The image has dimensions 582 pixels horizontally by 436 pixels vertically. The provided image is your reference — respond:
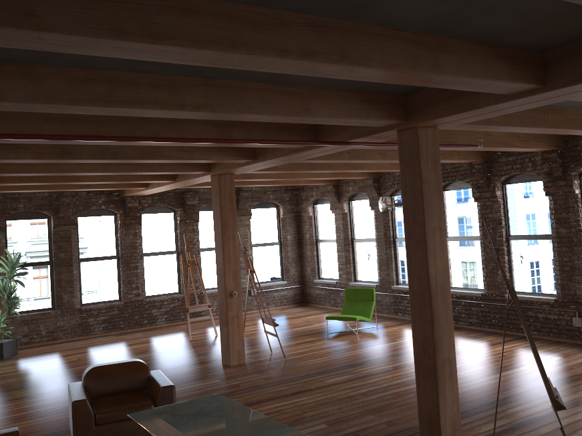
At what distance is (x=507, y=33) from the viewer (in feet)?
13.0

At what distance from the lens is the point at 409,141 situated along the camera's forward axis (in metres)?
5.93

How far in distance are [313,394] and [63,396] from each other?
3.52 metres

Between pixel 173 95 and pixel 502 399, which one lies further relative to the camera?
pixel 502 399

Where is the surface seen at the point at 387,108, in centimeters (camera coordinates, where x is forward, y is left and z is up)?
(563, -92, 104)

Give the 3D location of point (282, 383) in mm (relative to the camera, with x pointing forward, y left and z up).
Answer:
(8319, 123, -2303)

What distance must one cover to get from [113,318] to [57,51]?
11278 mm

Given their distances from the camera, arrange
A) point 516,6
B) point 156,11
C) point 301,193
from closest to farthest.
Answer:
point 156,11, point 516,6, point 301,193

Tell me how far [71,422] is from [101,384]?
1.72 ft

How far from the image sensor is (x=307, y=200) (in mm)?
15745

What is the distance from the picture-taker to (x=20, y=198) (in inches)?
483

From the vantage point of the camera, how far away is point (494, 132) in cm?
875

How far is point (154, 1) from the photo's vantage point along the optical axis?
2830 mm

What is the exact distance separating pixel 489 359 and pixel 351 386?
237 cm

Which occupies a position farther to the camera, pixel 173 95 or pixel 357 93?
pixel 357 93

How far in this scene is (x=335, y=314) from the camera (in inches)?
559

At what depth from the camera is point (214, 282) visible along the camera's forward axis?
48.8 feet

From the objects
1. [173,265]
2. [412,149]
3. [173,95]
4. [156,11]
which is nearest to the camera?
[156,11]

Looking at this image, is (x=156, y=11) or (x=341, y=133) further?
(x=341, y=133)

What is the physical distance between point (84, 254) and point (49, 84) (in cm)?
985

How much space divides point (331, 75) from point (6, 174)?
230 inches

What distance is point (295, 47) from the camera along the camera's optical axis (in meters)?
3.28

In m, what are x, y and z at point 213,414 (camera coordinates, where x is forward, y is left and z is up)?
(5.31, 0.69, -1.75)
